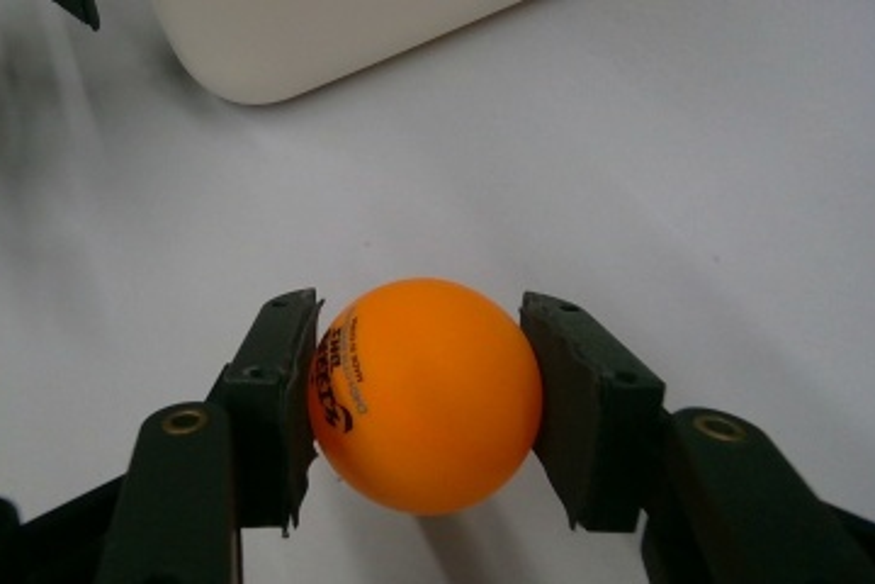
What width must the gripper clear to close on the orange ball at (426, 383) in inches? 1.4
I want to know how far the orange ball at (426, 383) is from the camera. (in inches) 2.9
